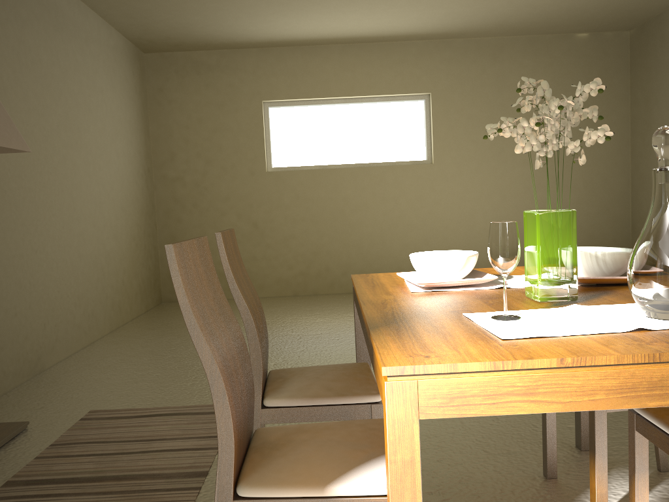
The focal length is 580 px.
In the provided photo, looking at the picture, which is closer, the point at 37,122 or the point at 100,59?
the point at 37,122

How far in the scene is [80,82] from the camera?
16.5 ft

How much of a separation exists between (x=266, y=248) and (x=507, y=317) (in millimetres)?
5833

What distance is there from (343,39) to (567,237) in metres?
5.70

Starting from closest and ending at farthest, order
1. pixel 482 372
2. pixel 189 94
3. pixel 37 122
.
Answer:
pixel 482 372 → pixel 37 122 → pixel 189 94

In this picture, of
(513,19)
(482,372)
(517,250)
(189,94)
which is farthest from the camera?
(189,94)

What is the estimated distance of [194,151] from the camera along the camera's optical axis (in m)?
6.98

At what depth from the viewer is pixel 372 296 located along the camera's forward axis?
1.84m

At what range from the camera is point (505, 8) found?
19.3 ft

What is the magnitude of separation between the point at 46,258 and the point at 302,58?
3.93m

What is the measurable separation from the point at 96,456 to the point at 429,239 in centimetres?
511

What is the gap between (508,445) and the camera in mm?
2539

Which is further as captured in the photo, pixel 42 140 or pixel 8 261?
pixel 42 140

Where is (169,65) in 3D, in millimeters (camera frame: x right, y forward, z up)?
(-1964, 6896, 2212)

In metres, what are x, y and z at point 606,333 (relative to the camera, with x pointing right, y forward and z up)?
(0.57, 1.21, -0.17)

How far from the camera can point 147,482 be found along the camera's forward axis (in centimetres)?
234

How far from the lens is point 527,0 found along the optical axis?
5.67 m

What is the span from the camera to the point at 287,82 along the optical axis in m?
6.93

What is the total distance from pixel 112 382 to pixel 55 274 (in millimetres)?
1123

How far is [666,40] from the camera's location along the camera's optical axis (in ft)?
20.3

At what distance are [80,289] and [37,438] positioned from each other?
83.6 inches

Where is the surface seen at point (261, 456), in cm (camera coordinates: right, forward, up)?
(-18, 142, -50)

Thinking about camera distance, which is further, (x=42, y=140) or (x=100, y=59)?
(x=100, y=59)
